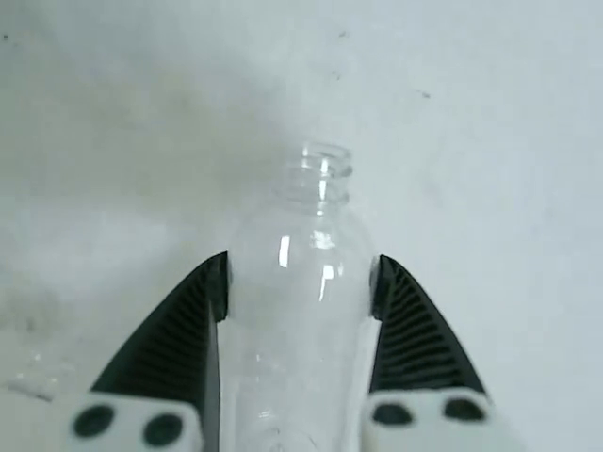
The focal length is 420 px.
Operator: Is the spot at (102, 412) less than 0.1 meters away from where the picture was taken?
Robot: Yes
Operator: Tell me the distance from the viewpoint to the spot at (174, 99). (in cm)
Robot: 13.1 centimeters
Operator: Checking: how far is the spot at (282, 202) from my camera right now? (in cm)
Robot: 14.6 centimeters
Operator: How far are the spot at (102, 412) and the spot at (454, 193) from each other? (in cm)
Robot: 13.1 centimeters
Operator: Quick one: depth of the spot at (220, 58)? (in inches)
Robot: 5.1 inches
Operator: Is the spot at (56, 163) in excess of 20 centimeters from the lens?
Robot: No
